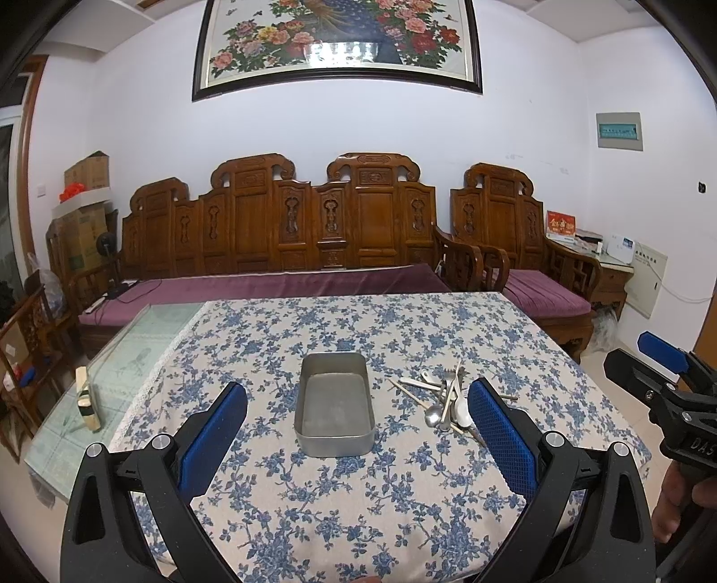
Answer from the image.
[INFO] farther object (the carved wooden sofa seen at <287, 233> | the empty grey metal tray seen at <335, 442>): The carved wooden sofa.
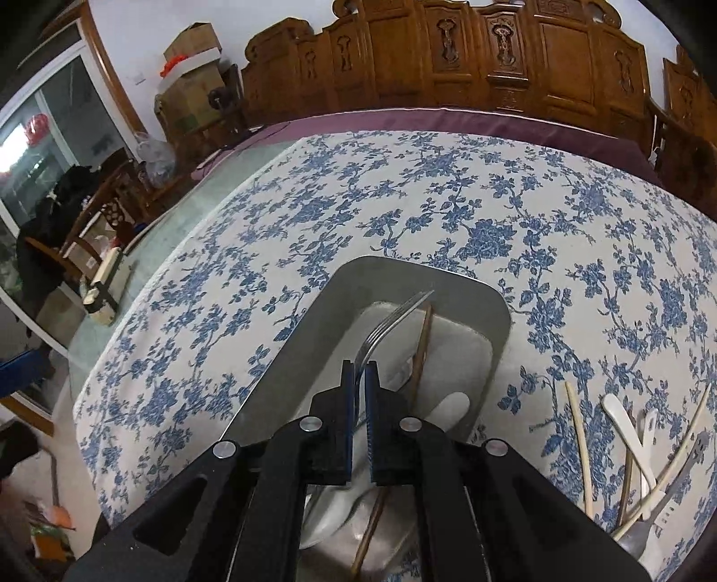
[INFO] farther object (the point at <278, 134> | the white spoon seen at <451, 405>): The point at <278, 134>.
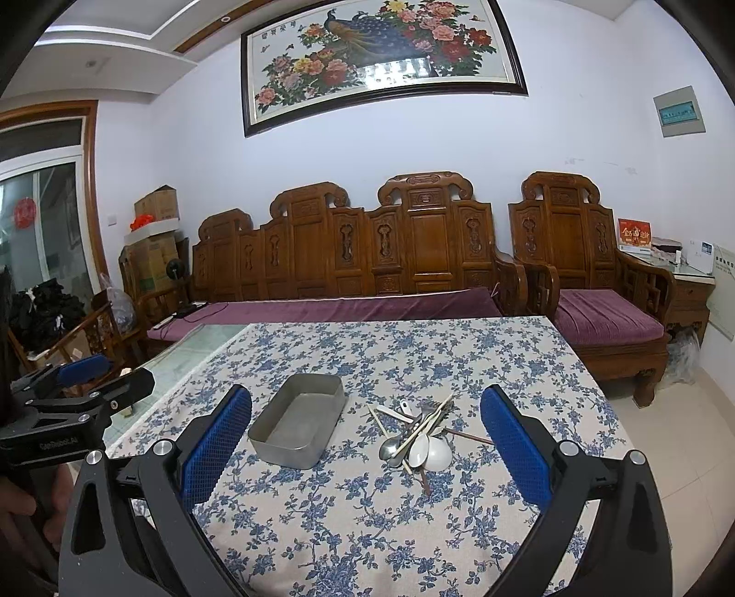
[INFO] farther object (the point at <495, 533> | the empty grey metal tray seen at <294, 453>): The empty grey metal tray seen at <294, 453>.
